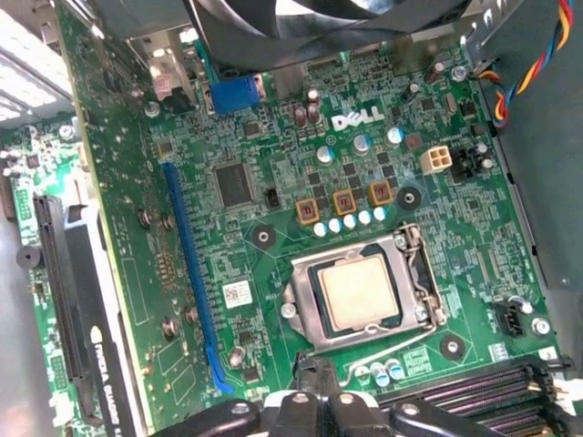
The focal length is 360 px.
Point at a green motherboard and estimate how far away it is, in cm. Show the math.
Location: (248, 167)
Endpoints: (20, 233), (498, 149)
Size in the image = sqrt((498 - 20)^2 + (233 - 149)^2) = 485 px
Real size: about 24.9 cm
Depth = focal length * real size / size in the image = 360 * 24.9 / 485 = 18.5 cm
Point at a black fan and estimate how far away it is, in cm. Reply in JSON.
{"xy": [248, 38], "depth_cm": 12.2}
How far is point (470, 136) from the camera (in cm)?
18.5
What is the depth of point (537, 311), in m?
0.176
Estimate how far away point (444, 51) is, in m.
0.188
